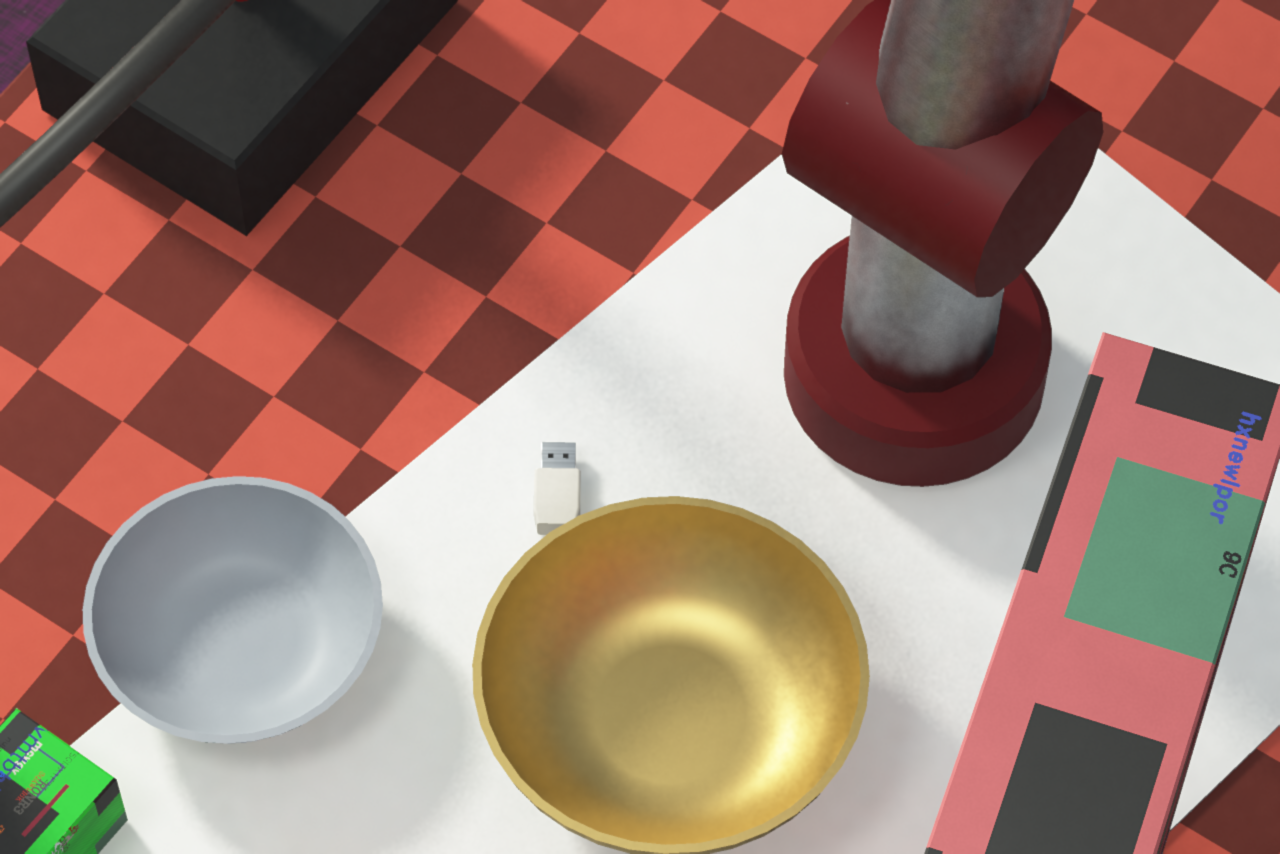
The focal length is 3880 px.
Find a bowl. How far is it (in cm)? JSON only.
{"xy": [670, 675], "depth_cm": 130.4}
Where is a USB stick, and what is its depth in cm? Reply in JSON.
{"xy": [556, 487], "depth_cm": 133.3}
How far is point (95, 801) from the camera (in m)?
1.25
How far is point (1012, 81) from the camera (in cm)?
118.1
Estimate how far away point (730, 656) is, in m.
1.31
